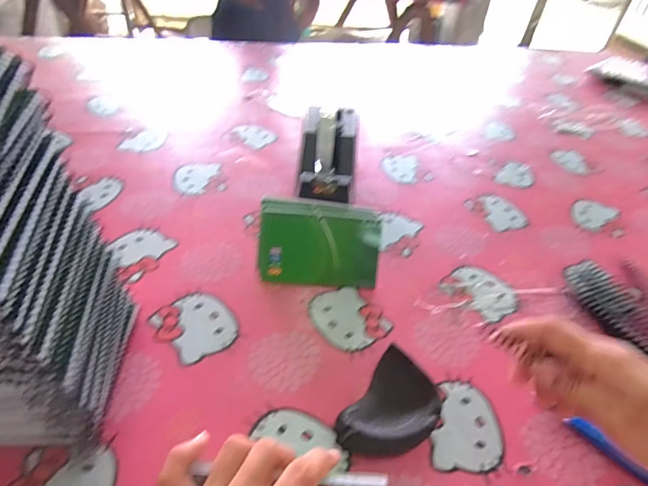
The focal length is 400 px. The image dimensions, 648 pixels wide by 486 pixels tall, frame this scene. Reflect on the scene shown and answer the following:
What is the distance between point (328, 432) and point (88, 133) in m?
0.601

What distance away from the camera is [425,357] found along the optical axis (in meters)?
0.401

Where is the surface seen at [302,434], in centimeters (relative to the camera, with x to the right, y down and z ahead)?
(-1.9, 16.2, 34.0)

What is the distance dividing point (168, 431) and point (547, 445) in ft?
1.061

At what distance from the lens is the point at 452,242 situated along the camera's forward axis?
52.8 centimetres

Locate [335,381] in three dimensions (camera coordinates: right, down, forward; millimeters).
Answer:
(11, 129, 377)

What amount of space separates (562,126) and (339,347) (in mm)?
716

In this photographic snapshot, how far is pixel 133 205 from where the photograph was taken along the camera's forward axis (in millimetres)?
530

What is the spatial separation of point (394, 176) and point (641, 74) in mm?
852

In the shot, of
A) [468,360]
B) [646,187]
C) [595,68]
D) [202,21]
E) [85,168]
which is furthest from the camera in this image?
[202,21]

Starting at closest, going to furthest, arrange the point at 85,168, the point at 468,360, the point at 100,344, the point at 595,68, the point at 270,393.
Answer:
1. the point at 100,344
2. the point at 270,393
3. the point at 468,360
4. the point at 85,168
5. the point at 595,68

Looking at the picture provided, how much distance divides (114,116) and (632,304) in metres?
0.827

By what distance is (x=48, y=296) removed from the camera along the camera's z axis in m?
0.255

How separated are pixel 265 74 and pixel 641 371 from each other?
868 mm

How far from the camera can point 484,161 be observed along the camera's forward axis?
0.687 meters

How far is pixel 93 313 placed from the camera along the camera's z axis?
1.046 feet

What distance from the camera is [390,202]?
57.6 cm

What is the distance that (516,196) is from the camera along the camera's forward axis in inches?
24.50

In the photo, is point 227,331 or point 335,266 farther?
point 335,266

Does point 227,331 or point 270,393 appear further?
point 227,331

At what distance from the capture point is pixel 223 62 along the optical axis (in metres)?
0.969

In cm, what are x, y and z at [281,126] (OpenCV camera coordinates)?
(-7.5, -20.6, 71.2)

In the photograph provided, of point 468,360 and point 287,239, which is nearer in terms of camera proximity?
point 468,360
